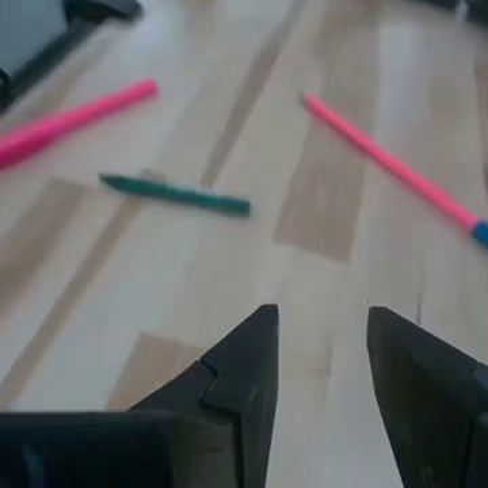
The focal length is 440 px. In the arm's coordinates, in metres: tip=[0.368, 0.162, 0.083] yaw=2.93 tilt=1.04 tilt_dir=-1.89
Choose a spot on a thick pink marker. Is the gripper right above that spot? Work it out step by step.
Thick pink marker: pixel (52, 125)
Where the gripper would land: (262, 435)
Error right in the image ≈ -0.136 m
Error up in the image ≈ 0.170 m
Image right, in the arm's axes = (cos(yaw), sin(yaw)) = (cos(2.93), sin(2.93)) = (-0.978, 0.210)
Image up, in the arm's axes = (-sin(yaw), cos(yaw)) = (-0.210, -0.978)
Move = error right × image right + error up × image up = -0.136 × (-0.978, 0.210) + 0.170 × (-0.210, -0.978) = (0.097, -0.195) m
New position = tip + move = (0.368, 0.162) + (0.097, -0.195) = (0.465, -0.033) m
Length of the move = √(0.097² + (-0.195)²) = 0.218 m
Lined up (within 0.02 m)? 0.218 ≥ 0.02, so no
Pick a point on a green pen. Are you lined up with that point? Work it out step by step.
Green pen: pixel (176, 194)
Where the gripper would land: (262, 435)
Error right in the image ≈ -0.054 m
Error up in the image ≈ 0.129 m
Image right, in the arm's axes = (cos(yaw), sin(yaw)) = (cos(2.93), sin(2.93)) = (-0.978, 0.210)
Image up, in the arm's axes = (-sin(yaw), cos(yaw)) = (-0.210, -0.978)
Move = error right × image right + error up × image up = -0.054 × (-0.978, 0.210) + 0.129 × (-0.210, -0.978) = (0.026, -0.138) m
New position = tip + move = (0.368, 0.162) + (0.026, -0.138) = (0.394, 0.024) m
Length of the move = √(0.026² + (-0.138)²) = 0.140 m
Lined up (within 0.02 m)? 0.140 ≥ 0.02, so no
